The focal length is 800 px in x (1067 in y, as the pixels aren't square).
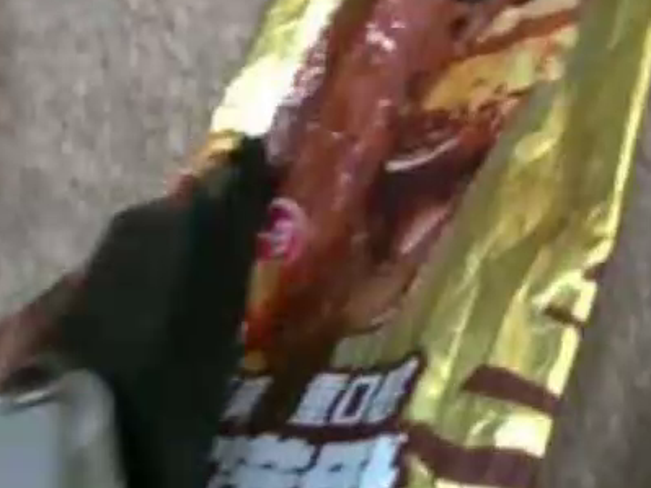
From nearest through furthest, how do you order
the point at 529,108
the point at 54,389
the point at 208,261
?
the point at 54,389, the point at 208,261, the point at 529,108

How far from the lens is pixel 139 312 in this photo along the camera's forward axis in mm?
89

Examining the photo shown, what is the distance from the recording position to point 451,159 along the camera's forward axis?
0.122 meters

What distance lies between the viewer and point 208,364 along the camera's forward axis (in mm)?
100

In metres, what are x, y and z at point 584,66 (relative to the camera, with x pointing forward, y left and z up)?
(0.122, -0.041, 0.021)

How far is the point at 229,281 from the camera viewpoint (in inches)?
4.31

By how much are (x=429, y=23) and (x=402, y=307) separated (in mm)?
41

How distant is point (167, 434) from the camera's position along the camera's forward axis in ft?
0.282

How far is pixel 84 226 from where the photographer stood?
132 millimetres

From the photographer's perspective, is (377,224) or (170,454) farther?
(377,224)

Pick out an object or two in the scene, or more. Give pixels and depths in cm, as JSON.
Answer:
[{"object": "gold snack wrapper", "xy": [460, 150], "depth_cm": 12.2}]

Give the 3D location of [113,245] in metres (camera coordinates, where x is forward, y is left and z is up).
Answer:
(0.101, 0.025, 0.000)

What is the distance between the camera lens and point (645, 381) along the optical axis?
0.375ft

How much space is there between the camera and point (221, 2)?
14.7cm

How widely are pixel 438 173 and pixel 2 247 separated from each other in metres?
0.069

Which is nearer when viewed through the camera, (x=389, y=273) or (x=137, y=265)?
(x=137, y=265)

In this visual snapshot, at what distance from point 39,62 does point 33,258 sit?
0.096ft
